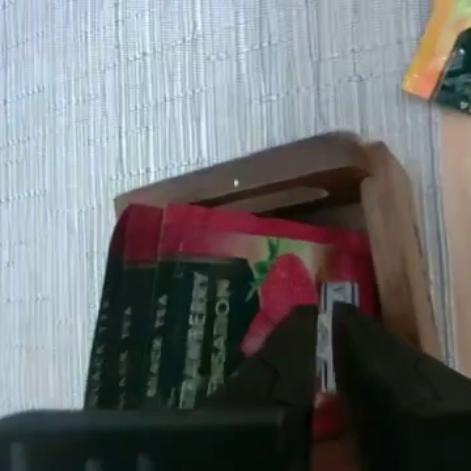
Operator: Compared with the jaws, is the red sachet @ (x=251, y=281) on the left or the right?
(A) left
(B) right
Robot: A
